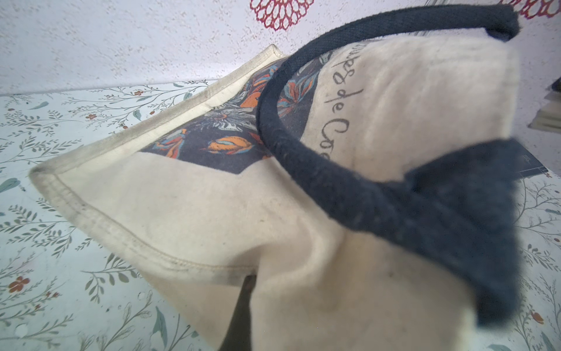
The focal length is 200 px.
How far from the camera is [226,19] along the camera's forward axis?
0.411 m

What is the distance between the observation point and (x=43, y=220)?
22.8 centimetres

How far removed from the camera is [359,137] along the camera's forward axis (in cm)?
8.2

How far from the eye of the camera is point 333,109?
10.2cm

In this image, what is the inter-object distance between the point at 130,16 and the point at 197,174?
1.427ft

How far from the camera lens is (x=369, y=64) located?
9.4 centimetres

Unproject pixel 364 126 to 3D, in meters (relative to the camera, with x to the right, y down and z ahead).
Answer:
(0.041, -0.019, 0.082)

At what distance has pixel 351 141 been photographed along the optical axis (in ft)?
0.277

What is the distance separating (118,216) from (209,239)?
43 mm

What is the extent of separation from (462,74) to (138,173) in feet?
0.445

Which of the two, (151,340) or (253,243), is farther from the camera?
(151,340)

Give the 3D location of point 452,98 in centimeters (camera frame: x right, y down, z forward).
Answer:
(5.7, -2.2, 6.1)

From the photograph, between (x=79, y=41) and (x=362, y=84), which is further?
(x=79, y=41)

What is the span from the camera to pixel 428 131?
6.2cm

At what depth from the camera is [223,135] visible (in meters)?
0.117

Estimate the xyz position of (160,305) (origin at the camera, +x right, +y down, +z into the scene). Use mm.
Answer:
(-103, 120, 191)

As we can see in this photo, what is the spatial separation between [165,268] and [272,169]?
5.8cm

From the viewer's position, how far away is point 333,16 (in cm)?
47.8

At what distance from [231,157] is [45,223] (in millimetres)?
276

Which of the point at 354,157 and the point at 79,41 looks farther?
the point at 79,41

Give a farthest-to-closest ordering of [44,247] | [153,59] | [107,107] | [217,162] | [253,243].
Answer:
[153,59]
[107,107]
[44,247]
[217,162]
[253,243]

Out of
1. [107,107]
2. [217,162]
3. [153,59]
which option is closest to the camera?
[217,162]

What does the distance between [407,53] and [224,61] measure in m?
0.463
